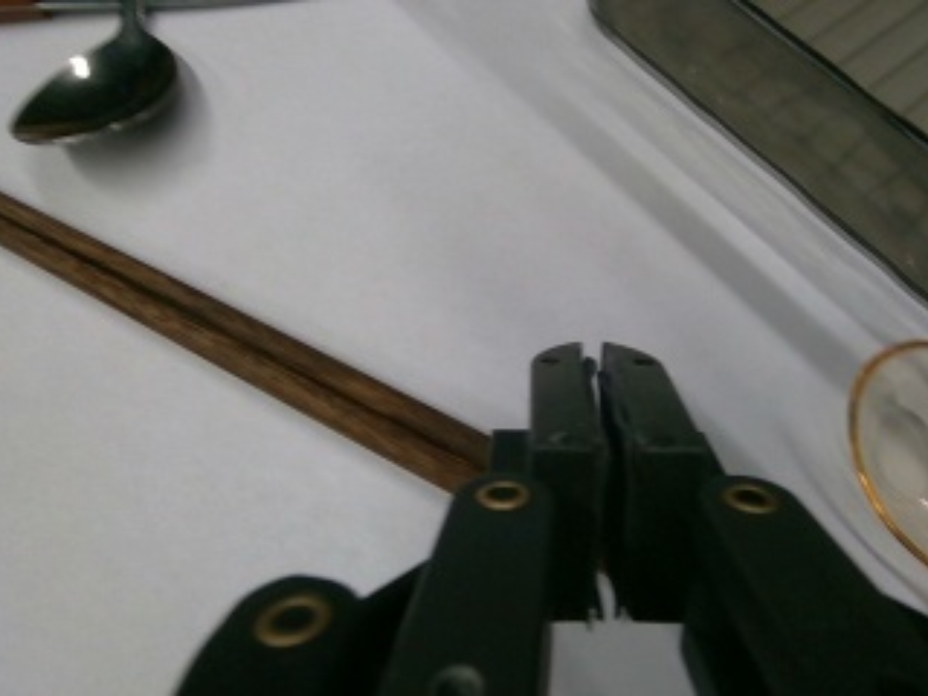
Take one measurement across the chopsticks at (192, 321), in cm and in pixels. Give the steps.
Actual span ≈ 1.2 cm
Opposite edges: (182, 342), (207, 293)
Span in pixels = √((207 − 182)² + (342 − 293)²) = 55 px
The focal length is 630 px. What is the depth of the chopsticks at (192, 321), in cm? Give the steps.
Depth = focal length × actual span / span in pixels = 630 × 1.2 / 55 = 13.7 cm
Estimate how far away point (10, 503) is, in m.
0.121
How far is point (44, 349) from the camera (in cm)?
13.4
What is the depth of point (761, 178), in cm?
15.0
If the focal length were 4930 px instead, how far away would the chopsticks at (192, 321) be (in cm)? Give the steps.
Depth = focal length × actual span / span in pixels = 4930 × 1.2 / 55 = 107.6 cm
